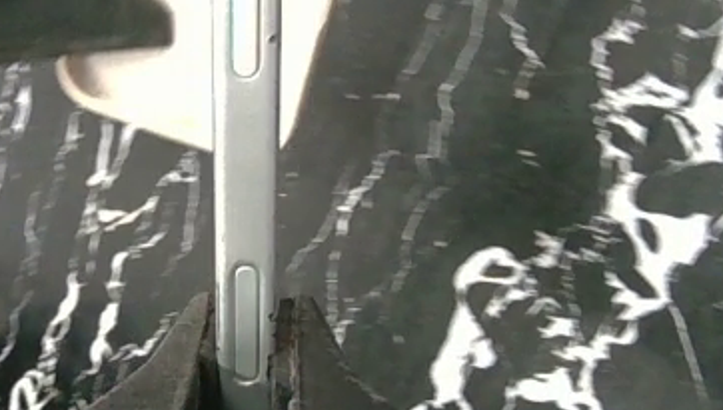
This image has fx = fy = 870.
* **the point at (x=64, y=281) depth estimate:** 40.4cm.
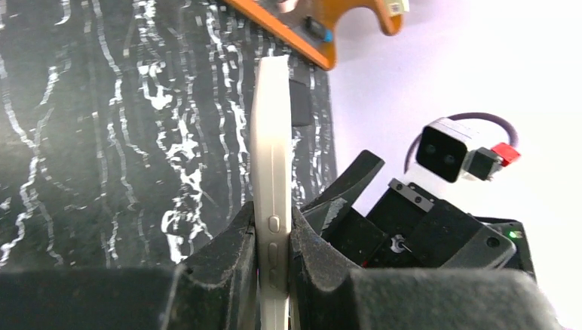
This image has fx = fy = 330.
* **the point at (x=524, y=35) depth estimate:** 64.7cm.
